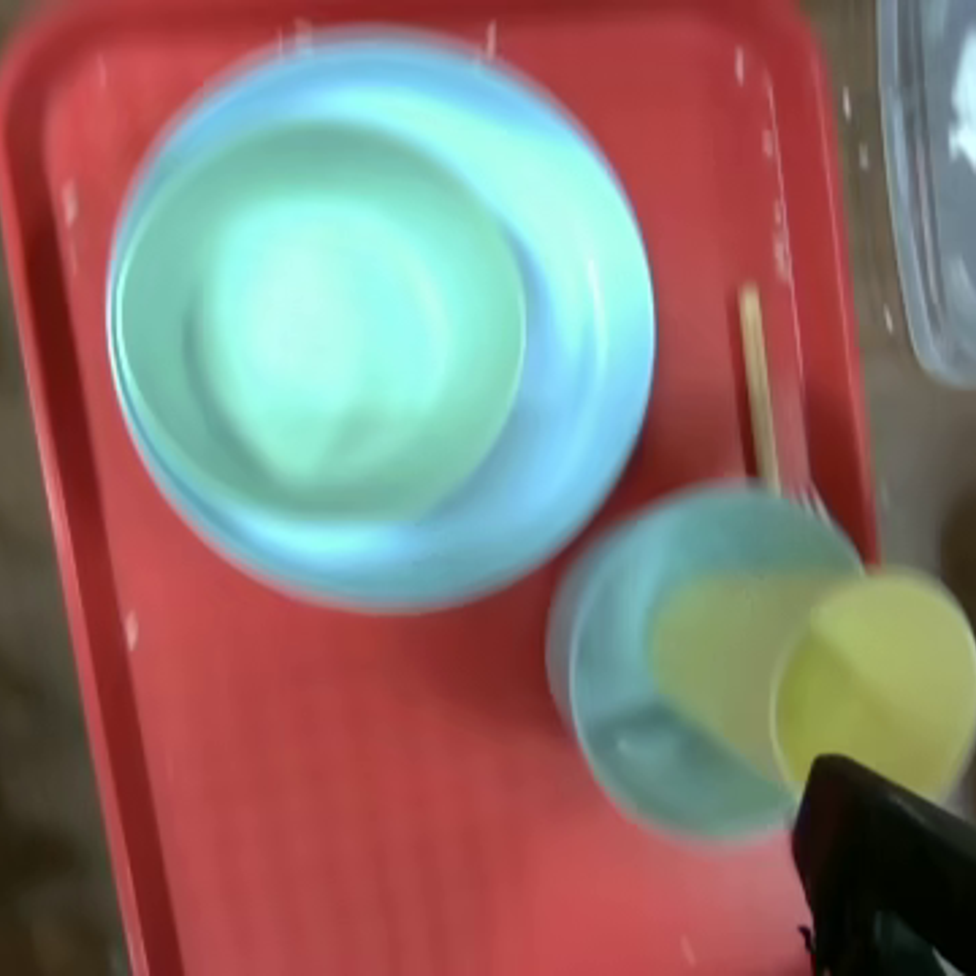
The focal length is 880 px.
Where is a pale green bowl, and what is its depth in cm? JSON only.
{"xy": [318, 307], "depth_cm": 30.1}
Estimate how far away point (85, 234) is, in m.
0.286
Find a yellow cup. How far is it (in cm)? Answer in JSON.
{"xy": [814, 665], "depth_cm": 25.9}
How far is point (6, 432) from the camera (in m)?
0.286
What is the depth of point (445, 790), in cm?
32.2
